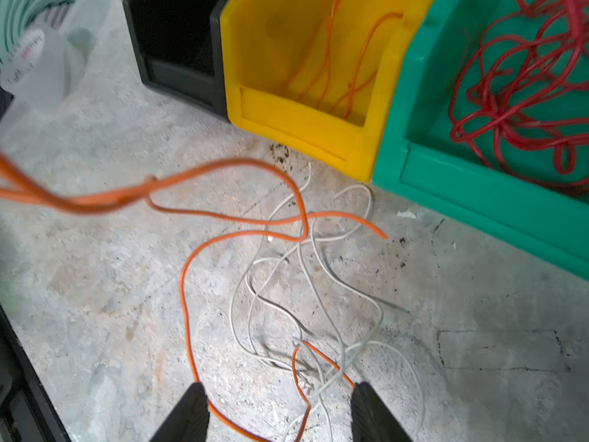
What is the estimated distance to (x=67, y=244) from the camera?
0.304 meters

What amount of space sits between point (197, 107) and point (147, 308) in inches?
6.51

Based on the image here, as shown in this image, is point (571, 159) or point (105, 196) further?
point (105, 196)

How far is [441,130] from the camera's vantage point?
0.645 ft

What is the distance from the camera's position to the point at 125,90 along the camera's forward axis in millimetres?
342

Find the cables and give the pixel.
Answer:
[299,237]

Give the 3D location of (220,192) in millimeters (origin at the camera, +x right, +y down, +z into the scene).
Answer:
(-64, -23, 253)

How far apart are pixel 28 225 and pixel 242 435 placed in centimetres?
34.4

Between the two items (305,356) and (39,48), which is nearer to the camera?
(305,356)

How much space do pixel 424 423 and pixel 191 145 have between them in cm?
26.5

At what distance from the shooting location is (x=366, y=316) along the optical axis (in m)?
0.188

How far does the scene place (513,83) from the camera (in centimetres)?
18.6

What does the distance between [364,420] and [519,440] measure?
0.124 metres

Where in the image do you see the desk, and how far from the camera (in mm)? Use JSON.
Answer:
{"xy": [116, 265], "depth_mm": 271}

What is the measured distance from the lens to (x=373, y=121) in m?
0.161

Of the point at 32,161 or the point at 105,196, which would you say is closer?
the point at 105,196

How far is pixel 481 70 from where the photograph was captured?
0.655 feet

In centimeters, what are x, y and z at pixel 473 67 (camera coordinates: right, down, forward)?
(11.5, -9.3, 20.2)

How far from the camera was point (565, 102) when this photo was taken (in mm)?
180
